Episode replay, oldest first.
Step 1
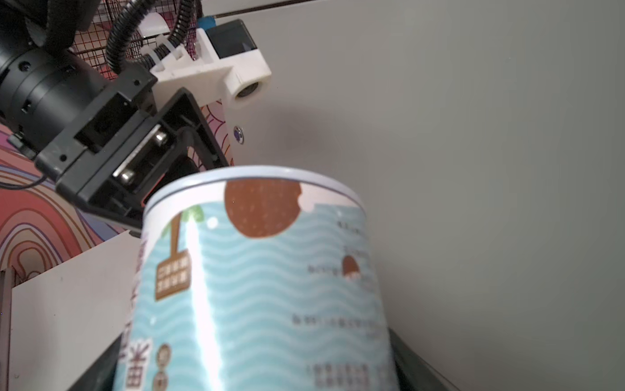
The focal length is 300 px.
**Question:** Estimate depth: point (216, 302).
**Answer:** Close to 2.4 in.

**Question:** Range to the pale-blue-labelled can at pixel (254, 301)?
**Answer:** The pale-blue-labelled can at pixel (254, 301) sits about 2.5 in away.

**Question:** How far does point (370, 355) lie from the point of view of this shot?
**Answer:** 2.8 in from the camera.

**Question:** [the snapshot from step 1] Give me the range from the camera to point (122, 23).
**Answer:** It's 5.0 in away.

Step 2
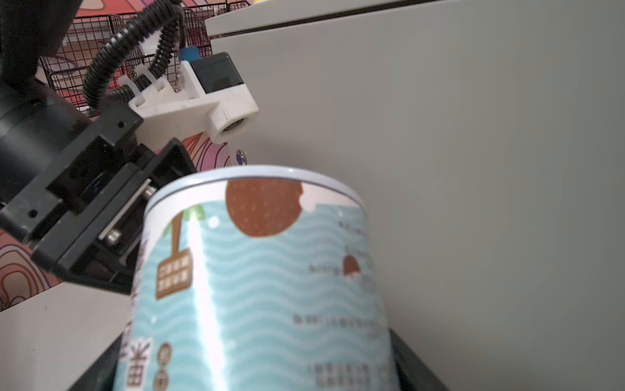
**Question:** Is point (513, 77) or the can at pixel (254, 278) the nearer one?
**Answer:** the can at pixel (254, 278)

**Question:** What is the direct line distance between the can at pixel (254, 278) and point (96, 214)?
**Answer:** About 2.9 in.

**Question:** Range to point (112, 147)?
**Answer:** Point (112, 147) sits about 4.4 in away.

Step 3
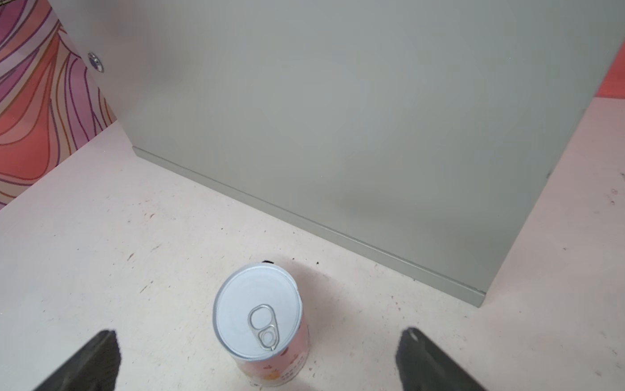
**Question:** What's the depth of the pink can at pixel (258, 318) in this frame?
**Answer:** I'd estimate 9.5 in.

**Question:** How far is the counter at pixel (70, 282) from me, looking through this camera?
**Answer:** I'd say 13.3 in.

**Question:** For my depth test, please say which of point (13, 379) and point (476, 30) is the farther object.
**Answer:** Point (13, 379) is further away.

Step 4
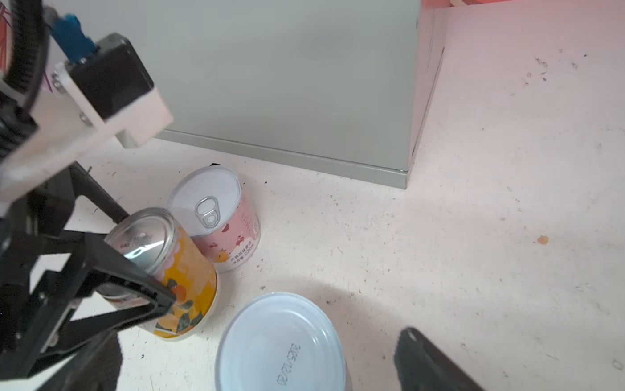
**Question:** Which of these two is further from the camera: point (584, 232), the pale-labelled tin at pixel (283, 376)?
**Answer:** Point (584, 232) sits farther back.

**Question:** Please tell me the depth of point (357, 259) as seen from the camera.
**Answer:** Estimated at 10.7 in.

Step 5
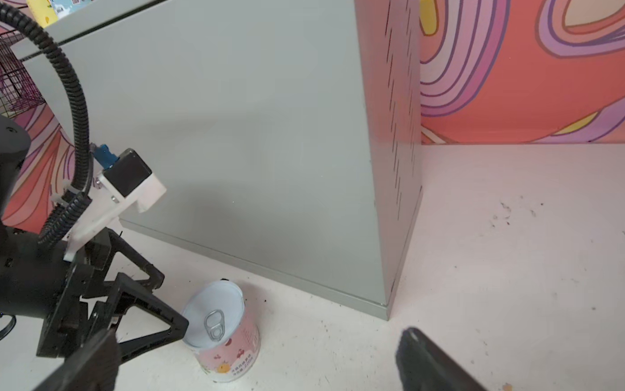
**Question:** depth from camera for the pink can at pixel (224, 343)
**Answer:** I'd estimate 11.3 in.

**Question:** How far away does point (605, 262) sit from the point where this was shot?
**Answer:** The depth is 14.6 in.

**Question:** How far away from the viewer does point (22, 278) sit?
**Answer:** Around 7.1 in.

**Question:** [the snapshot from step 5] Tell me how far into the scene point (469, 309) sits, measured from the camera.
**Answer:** About 13.7 in.

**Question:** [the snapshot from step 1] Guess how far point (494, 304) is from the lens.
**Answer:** About 9.6 in from the camera.

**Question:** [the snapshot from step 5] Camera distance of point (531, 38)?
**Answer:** The camera is 19.6 in from point (531, 38).

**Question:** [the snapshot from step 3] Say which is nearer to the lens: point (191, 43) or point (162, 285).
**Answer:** Point (191, 43) is the nearer one.

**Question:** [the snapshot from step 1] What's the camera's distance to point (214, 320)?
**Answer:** Its depth is about 2.4 in.

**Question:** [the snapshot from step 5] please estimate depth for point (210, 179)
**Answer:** It's 13.5 in away.

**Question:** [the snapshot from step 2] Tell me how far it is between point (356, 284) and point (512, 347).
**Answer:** Somewhere around 7.5 in.

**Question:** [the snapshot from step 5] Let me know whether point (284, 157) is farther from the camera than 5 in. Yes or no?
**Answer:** Yes

